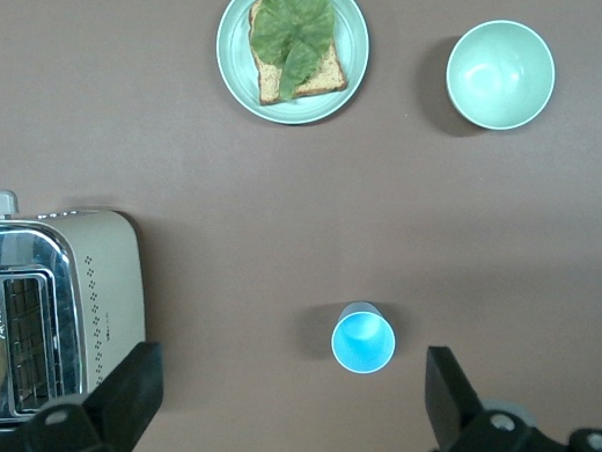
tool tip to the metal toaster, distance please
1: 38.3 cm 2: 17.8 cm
1
